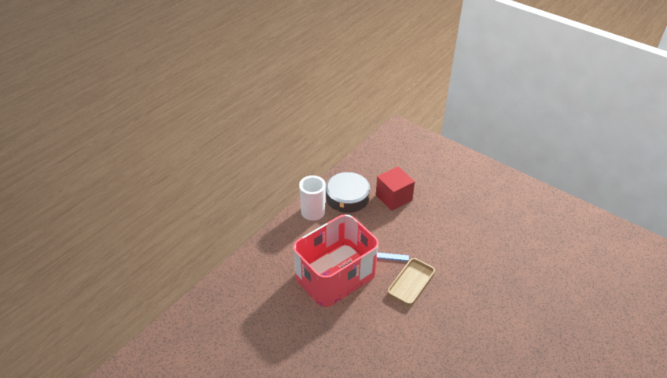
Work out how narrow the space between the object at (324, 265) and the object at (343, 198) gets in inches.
~3.0 inches

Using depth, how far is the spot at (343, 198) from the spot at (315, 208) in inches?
~2.3 inches

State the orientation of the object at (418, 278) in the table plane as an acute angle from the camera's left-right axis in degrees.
~56 deg

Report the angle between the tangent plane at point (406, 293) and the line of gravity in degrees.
~90 deg

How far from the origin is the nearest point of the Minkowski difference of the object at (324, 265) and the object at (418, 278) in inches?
~1.4 inches

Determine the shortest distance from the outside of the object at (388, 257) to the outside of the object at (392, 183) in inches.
~4.4 inches

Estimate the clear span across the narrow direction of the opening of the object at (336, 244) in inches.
~3.5 inches

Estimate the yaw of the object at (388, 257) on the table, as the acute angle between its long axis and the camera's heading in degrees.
~83 deg

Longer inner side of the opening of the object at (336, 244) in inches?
~4.7 inches

